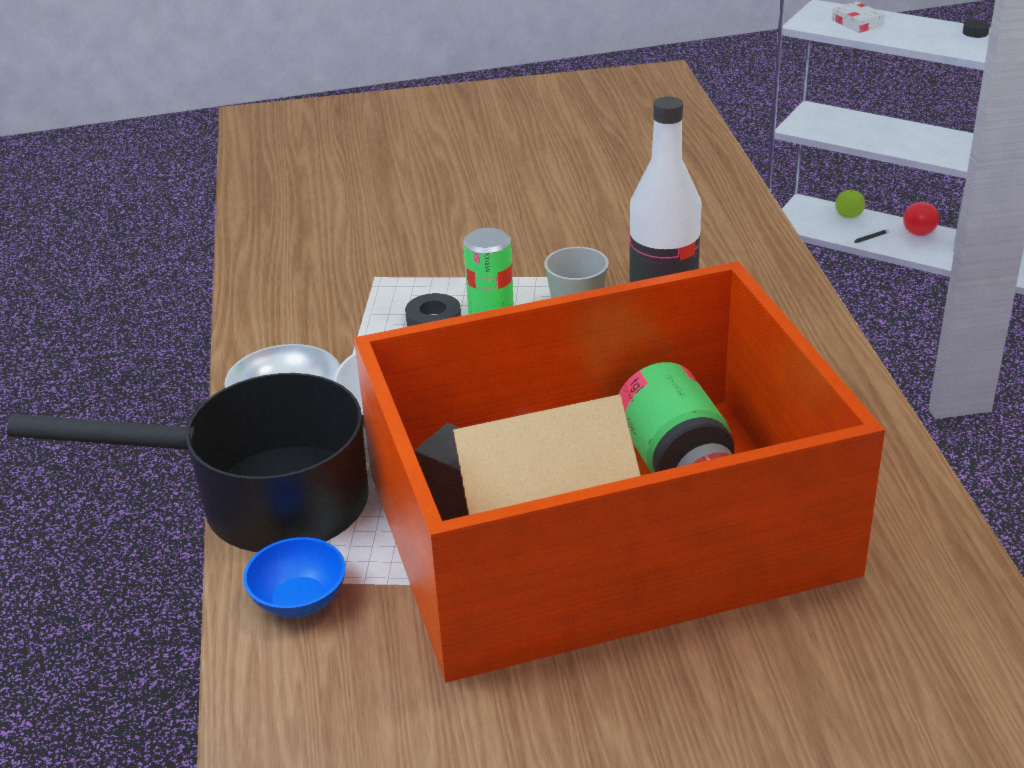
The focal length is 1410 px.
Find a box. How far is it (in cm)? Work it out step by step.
Pixel: (545, 454)
Opposite edges: (461, 472), (630, 434)
Span in pixels = sqrt((630 - 461)^2 + (472 - 434)^2) = 173 px
Real span: about 15.3 cm
Distance from the camera = focal length * real span / span in pixels = 1410 * 15.3 / 173 = 124.7 cm
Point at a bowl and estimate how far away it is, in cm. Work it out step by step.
Pixel: (295, 576)
Opposite edges: (244, 583), (344, 571)
Span in pixels = sqrt((344 - 244)^2 + (583 - 571)^2) = 101 px
Real span: about 9.1 cm
Distance from the camera = focal length * real span / span in pixels = 1410 * 9.1 / 101 = 127.0 cm
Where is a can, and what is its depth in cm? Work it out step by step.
Pixel: (488, 270)
Opposite edges: (465, 272), (511, 269)
Span in pixels = sqrt((511 - 465)^2 + (272 - 269)^2) = 46 px
Real span: about 5.1 cm
Distance from the camera = focal length * real span / span in pixels = 1410 * 5.1 / 46 = 156.3 cm
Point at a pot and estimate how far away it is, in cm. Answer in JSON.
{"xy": [255, 445], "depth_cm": 147.6}
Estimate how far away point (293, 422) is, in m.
1.472
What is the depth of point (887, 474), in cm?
142.0
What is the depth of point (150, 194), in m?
3.674
